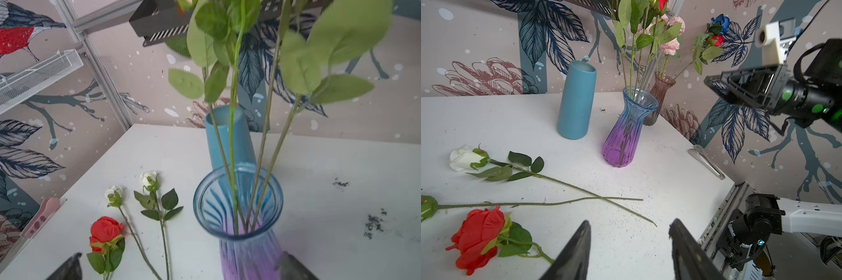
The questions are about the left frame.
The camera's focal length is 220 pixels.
[request] How far are the pincers' tips from the leaves seen at (351, 19), in cm?
[reply] 20.5
[request] 7 cm forward along the gripper axis — would that still leave it short of the purple vase seen at (251, 273)? Answer yes or no.
[reply] Yes.
[request] How should the TCP move vertically in its camera image, up or down, to point straight at the purple vase seen at (251, 273)?
[reply] down
[request] Compute the lateral displacement of the purple vase seen at (251, 273) from the center of the fingertips. (in cm)
[reply] right 9.6
